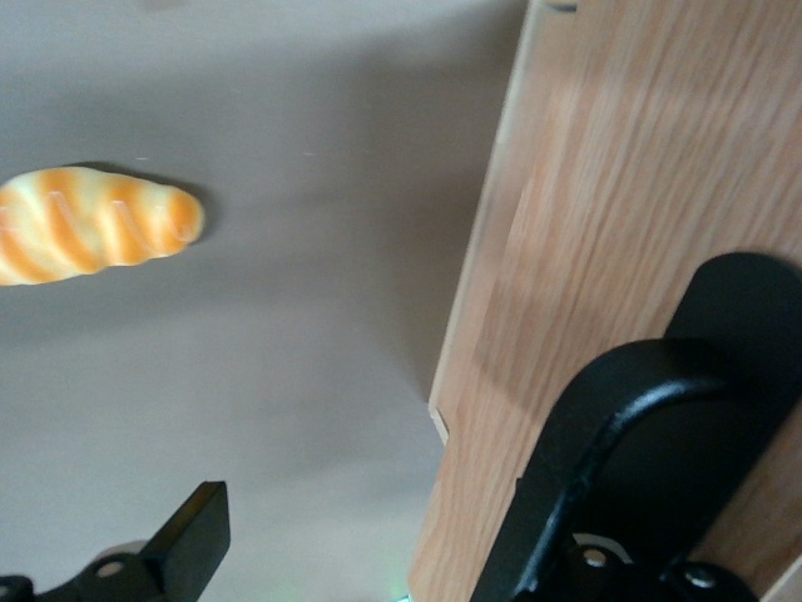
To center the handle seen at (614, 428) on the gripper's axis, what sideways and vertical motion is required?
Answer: Just 5.1 cm right and 4.1 cm up.
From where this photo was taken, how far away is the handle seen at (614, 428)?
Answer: Looks like 9.1 cm.
